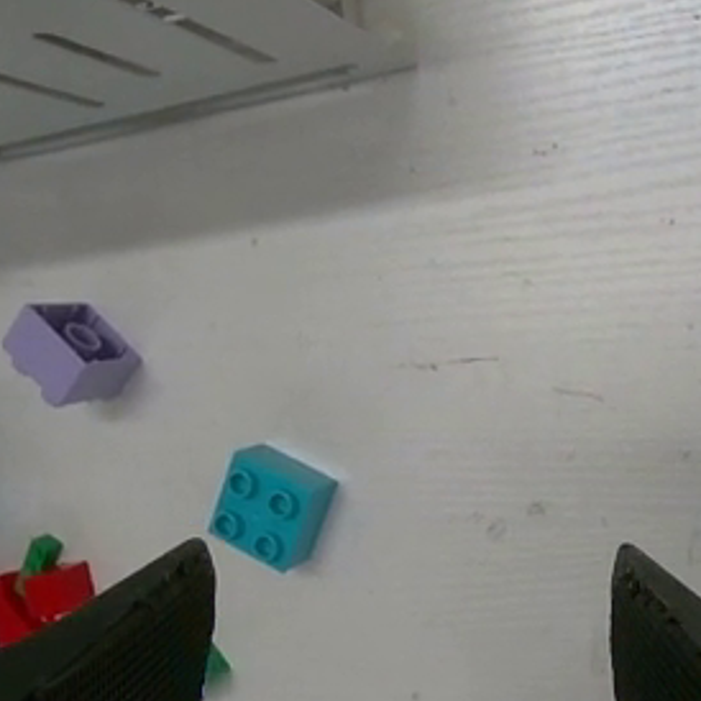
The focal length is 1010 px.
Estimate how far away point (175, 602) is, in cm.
12.8
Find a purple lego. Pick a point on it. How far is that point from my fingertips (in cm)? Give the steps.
Where the fingertips would meet: at (408, 564), depth ≈ 14.9 cm
Purple lego: at (72, 351), depth ≈ 33.8 cm
Ahead = object depth − fingertip depth = 33.8 − 14.9 = 18.9 cm
Right of the fingertips ≈ -12.1 cm
Down from the fingertips ≈ -5.1 cm
Straight-line distance = √(ahead² + right² + down²) = √(18.9² + (-12.1)² + (-5.1)²) = 23.0 cm
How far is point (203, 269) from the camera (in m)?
0.352
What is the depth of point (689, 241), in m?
0.297
